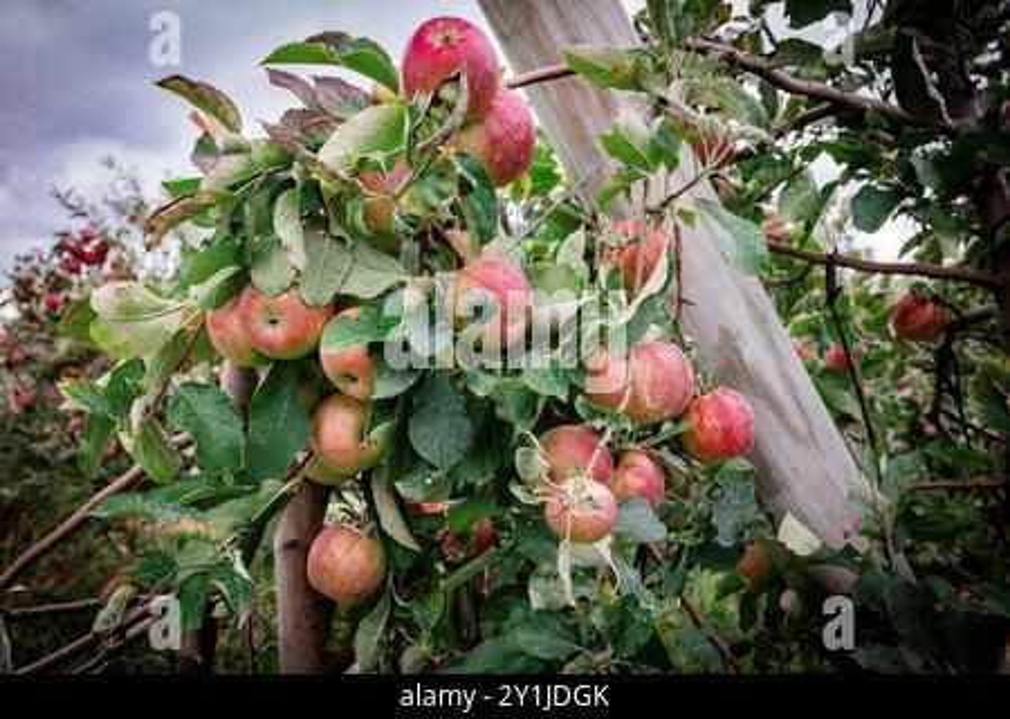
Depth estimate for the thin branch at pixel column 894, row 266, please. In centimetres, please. roughly 113.0 centimetres
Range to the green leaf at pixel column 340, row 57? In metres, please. roughly 0.735 metres
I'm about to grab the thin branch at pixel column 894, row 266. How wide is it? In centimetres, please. roughly 0.9 centimetres
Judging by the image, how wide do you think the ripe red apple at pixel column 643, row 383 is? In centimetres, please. roughly 7.7 centimetres
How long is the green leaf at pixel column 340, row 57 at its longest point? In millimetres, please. roughly 80 millimetres
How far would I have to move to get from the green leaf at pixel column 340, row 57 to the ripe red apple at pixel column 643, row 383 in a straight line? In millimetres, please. roughly 308 millimetres
